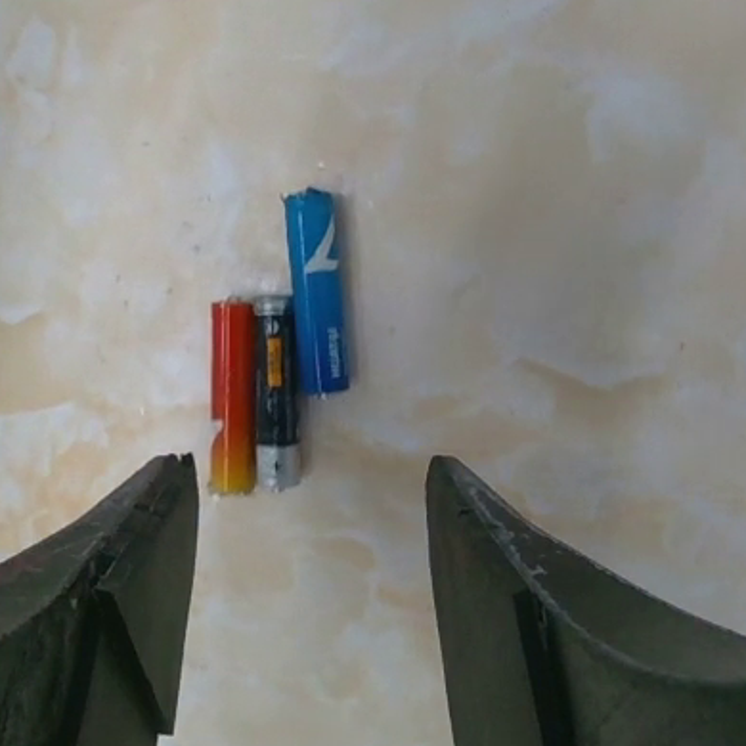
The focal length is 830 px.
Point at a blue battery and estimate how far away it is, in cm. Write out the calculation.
Pixel: (307, 209)
Opposite edges: (308, 190), (327, 394)
Apparent size = sqrt((327 - 308)**2 + (394 - 190)**2) = 205 px
Real size ~ 4.3 cm
Distance = focal length * real size / apparent size = 830 * 4.3 / 205 = 17.4 cm
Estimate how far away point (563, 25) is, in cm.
15.8
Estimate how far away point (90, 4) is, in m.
0.20
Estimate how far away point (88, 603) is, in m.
0.08
